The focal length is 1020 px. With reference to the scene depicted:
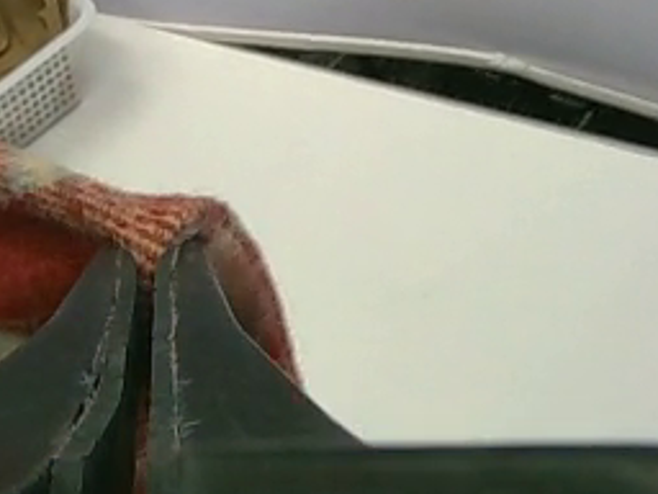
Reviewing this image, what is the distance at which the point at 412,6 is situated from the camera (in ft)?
2.899

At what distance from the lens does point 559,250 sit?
759mm

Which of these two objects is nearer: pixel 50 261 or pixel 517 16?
pixel 50 261

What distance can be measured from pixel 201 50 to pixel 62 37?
0.155 metres

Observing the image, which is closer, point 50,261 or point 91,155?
point 50,261

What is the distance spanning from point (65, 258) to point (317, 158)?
0.699 m

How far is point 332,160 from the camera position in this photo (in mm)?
846

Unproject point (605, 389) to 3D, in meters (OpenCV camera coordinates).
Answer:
(0.173, 0.088, 0.687)

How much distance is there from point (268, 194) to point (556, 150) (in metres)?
0.228

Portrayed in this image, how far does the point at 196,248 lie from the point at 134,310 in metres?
0.023

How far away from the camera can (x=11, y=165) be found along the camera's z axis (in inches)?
6.27

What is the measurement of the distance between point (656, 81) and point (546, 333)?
24.7 centimetres

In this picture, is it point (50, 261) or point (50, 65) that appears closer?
point (50, 261)

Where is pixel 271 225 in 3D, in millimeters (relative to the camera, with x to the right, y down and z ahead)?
(-47, -18, 812)

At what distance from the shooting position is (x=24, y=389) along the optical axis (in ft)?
0.287

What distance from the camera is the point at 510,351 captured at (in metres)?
0.712

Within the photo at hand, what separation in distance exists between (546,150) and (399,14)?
0.184 meters

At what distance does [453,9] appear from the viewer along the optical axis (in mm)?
866

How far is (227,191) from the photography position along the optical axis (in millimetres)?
841

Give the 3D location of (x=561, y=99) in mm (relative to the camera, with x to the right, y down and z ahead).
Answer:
(194, -126, 879)

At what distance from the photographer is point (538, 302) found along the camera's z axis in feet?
2.403
